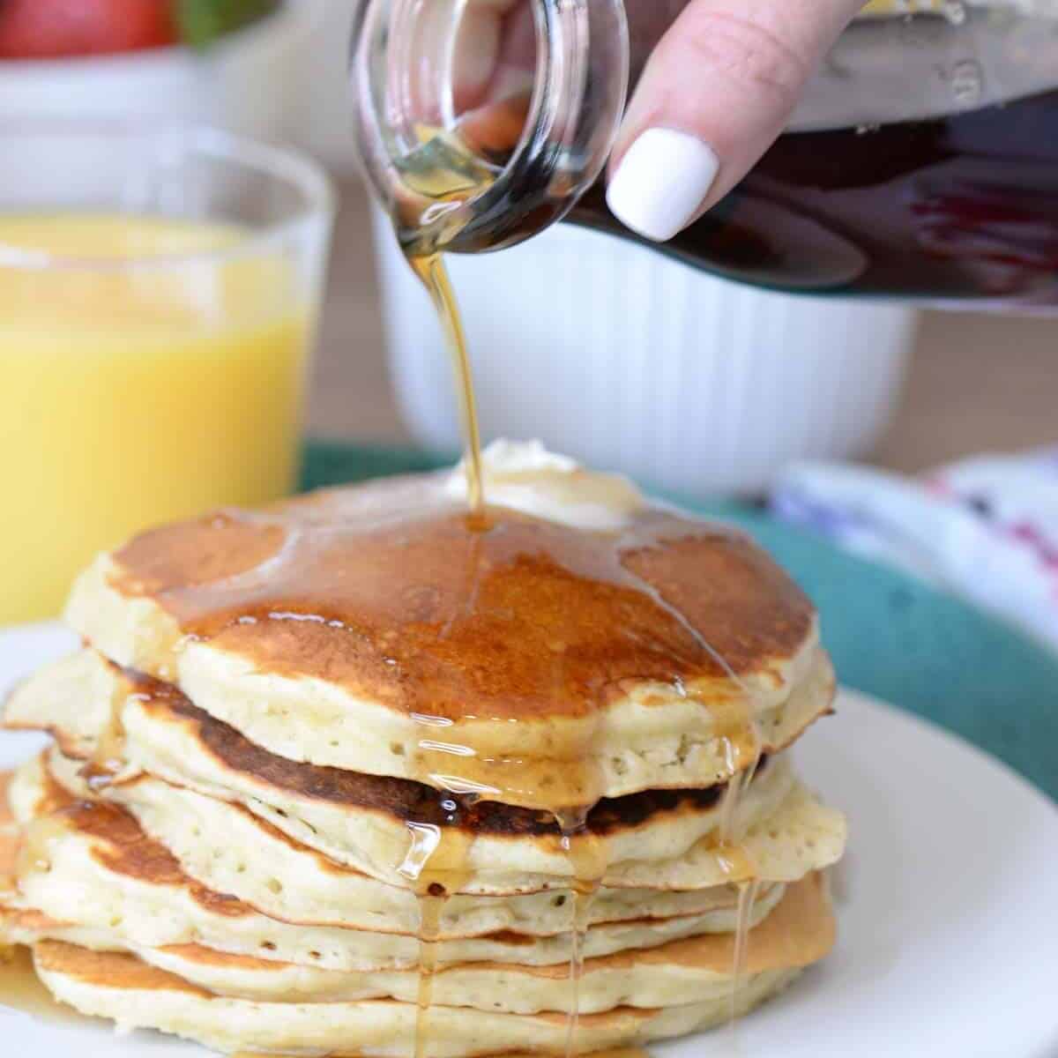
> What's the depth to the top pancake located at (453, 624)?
34.7 centimetres
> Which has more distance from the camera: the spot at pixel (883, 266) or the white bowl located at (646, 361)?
The white bowl located at (646, 361)
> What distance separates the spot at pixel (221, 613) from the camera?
35.3 centimetres
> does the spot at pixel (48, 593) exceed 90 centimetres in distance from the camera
No
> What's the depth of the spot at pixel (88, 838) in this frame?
35.4 centimetres
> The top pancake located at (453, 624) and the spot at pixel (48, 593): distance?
20.7 centimetres
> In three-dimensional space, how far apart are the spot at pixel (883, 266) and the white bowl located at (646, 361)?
19.4 centimetres
